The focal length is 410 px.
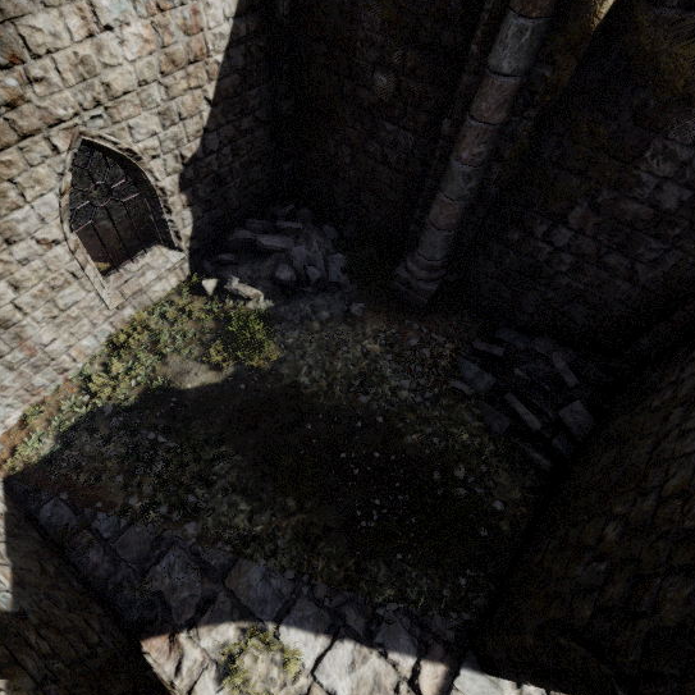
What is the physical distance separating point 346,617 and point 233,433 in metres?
3.78

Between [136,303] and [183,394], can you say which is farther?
[136,303]

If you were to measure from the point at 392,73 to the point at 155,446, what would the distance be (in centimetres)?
809

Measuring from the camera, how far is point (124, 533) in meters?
6.85

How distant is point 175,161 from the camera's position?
773cm

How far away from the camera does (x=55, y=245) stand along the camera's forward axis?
6584mm

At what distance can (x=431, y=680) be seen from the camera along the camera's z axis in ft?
20.4

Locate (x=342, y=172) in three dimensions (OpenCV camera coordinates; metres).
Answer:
(-0.15, -4.00, 9.53)

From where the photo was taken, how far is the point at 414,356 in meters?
9.17

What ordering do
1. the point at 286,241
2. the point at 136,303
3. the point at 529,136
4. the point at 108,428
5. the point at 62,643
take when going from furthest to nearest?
1. the point at 286,241
2. the point at 136,303
3. the point at 108,428
4. the point at 529,136
5. the point at 62,643

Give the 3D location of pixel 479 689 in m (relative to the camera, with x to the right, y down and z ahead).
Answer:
(1.98, 5.18, 6.14)

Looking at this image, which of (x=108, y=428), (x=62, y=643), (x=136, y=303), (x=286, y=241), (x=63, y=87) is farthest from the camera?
(x=286, y=241)

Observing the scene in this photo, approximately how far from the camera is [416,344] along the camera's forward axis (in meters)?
9.32

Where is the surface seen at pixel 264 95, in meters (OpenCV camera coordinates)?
(-1.76, -5.23, 8.62)

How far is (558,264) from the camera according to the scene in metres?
7.92

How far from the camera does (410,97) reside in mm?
7541

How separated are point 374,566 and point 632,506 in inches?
157

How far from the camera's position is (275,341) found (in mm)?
9050

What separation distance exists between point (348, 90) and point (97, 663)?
32.2 ft

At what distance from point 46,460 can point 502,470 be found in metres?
8.69

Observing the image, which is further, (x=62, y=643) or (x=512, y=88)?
(x=512, y=88)

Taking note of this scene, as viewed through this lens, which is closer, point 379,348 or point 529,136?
point 529,136

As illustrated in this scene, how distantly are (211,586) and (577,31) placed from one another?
9.53 metres
